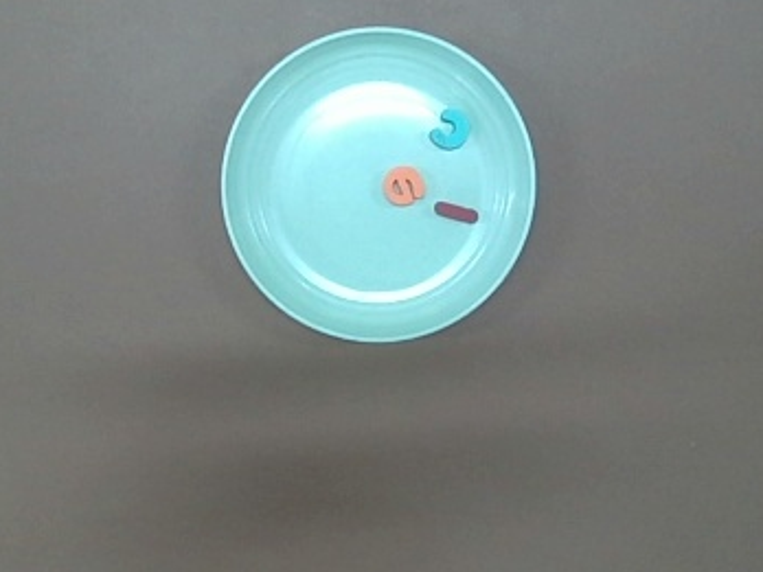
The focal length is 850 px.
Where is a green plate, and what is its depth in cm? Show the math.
Location: (365, 268)
Edges: (222, 185), (533, 185)
Span in pixels = 533 − 222 = 311 px
Real span ≈ 19.6 cm
Depth = focal length × real span ÷ span in pixels = 850 × 19.6 ÷ 311 = 53.6 cm
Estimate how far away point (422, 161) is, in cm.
54.9
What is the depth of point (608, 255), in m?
0.565
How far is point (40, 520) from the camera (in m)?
0.600
